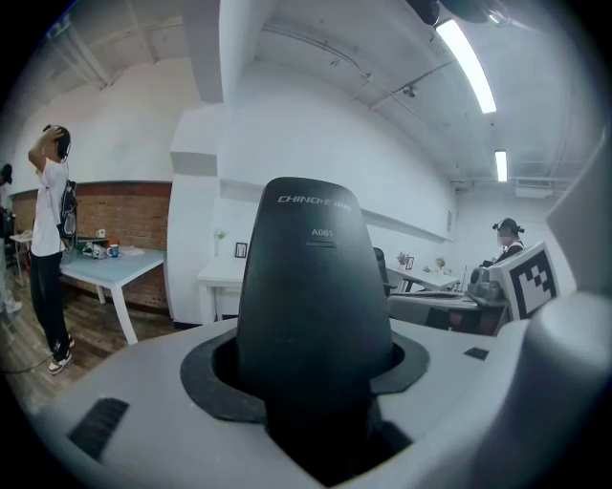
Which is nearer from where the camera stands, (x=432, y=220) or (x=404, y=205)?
(x=404, y=205)

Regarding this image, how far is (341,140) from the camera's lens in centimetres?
144.9

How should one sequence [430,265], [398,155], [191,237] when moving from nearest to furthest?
[191,237] < [398,155] < [430,265]

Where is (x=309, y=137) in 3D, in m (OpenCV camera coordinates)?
(0.026, -1.108, 1.300)

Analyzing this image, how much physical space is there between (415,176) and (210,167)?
2970 mm

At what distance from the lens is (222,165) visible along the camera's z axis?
1046 millimetres

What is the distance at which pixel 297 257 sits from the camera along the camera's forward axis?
0.08 meters

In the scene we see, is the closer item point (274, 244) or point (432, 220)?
point (274, 244)

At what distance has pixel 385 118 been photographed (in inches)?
66.46

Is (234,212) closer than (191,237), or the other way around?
(191,237)

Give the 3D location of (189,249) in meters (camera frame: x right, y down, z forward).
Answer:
(-0.977, 0.054, 1.011)

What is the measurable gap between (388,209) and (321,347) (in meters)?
2.18

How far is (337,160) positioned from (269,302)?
5.627ft

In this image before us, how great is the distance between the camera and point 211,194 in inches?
40.74

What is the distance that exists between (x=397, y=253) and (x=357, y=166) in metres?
1.60

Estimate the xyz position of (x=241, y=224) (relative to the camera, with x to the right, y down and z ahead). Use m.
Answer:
(-0.637, -0.179, 1.327)

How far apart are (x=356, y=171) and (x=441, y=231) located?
9.506 feet

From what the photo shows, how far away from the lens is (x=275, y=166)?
1.23 meters

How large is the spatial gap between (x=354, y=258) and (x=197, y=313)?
5.186 ft

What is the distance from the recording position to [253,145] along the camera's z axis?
3.683 ft

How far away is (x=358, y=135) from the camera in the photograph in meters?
1.52

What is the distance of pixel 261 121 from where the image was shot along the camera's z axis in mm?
1103

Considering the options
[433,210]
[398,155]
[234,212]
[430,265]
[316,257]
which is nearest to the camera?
[316,257]
